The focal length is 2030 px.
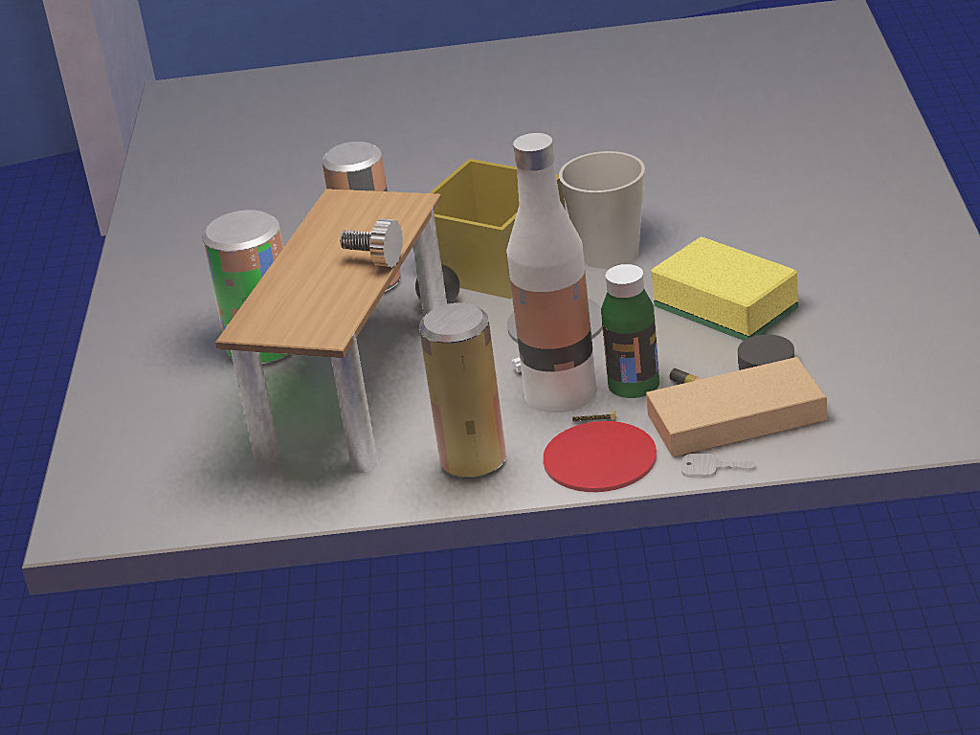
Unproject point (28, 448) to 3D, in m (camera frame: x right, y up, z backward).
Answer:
(-0.765, -0.134, -3.361)

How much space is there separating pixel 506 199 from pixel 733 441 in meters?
0.407

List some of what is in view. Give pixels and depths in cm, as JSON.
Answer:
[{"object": "cup", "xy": [605, 205], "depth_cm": 178.5}, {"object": "sponge", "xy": [724, 288], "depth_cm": 170.8}]

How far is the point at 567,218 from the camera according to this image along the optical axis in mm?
1580

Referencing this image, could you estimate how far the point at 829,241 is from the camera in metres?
1.828

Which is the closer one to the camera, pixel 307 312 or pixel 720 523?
pixel 307 312

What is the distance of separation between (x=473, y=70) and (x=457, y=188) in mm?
380

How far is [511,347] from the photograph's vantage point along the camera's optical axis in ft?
5.705

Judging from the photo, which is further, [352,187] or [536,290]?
[352,187]

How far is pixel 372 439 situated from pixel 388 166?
0.518 m

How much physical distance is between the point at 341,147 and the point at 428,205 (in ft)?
0.439

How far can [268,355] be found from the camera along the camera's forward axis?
175.1cm

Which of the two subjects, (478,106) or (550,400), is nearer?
(550,400)

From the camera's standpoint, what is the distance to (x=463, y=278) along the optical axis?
5.983 ft

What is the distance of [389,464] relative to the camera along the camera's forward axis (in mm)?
1615

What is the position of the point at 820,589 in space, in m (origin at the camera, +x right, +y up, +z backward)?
(0.463, -0.310, -2.841)

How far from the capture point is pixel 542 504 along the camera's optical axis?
1.548 metres

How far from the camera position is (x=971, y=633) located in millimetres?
2730
